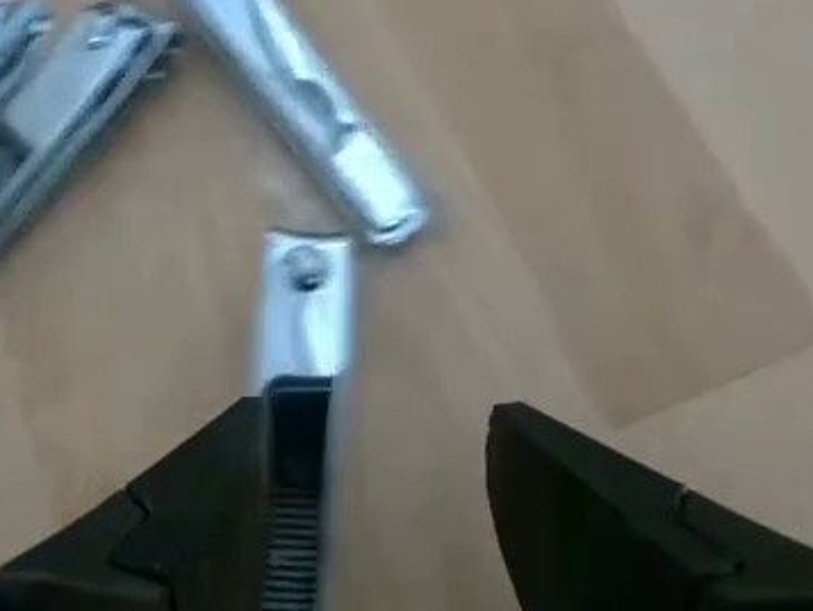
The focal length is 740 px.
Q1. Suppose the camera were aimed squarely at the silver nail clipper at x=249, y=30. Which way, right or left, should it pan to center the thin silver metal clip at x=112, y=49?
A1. Left.

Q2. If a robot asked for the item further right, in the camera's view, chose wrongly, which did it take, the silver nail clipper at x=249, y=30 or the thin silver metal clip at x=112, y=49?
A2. The thin silver metal clip.

